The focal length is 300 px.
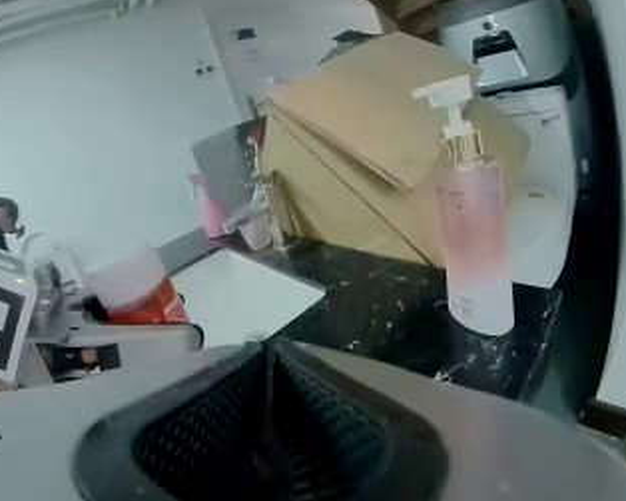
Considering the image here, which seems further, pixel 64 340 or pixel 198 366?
pixel 64 340

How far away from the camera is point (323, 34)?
3.029 metres

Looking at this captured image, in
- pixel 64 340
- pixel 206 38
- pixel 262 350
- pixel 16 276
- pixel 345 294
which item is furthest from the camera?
pixel 206 38

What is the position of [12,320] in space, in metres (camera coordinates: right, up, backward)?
(-0.171, -0.051, -0.128)

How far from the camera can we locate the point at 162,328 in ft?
0.657

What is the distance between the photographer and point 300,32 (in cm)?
284.4

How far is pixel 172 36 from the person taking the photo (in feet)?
6.798

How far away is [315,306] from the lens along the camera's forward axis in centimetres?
45.7

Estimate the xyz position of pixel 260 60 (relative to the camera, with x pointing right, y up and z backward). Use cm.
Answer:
(-51.6, 194.1, -265.2)

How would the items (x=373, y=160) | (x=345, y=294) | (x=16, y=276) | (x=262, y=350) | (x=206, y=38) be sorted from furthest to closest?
(x=206, y=38), (x=345, y=294), (x=373, y=160), (x=16, y=276), (x=262, y=350)

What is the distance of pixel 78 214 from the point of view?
6.506ft

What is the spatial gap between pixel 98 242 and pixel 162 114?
4.055 ft

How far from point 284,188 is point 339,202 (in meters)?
0.160

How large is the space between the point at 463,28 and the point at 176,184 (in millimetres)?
2386

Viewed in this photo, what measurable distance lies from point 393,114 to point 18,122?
8.909 ft

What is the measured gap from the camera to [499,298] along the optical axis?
0.292 m

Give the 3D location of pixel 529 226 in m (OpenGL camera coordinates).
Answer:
(0.483, 0.035, -0.611)

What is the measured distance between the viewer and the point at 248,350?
109mm

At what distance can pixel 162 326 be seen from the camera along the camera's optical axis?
0.664 ft

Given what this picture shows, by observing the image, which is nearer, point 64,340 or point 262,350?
point 262,350

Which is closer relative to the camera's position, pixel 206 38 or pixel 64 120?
pixel 64 120

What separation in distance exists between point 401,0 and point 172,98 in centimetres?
213.8

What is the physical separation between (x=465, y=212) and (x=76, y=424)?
29.1cm
